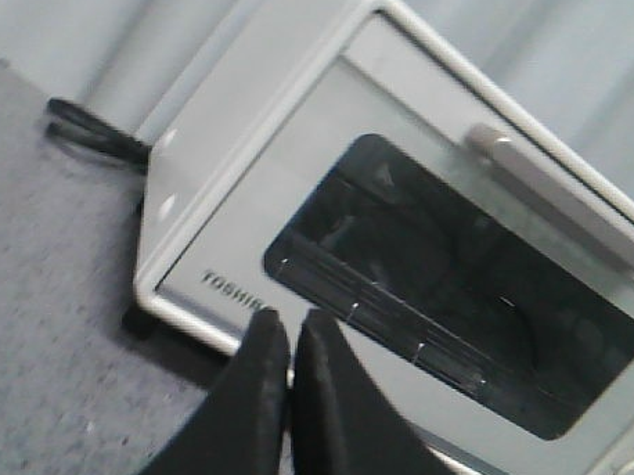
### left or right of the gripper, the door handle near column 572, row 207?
Right

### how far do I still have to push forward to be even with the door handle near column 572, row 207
Roughly 0.225m

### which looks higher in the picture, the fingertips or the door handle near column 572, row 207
The door handle near column 572, row 207

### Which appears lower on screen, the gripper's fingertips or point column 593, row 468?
Point column 593, row 468

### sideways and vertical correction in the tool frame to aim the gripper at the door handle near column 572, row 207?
0.147m to the right; 0.073m down

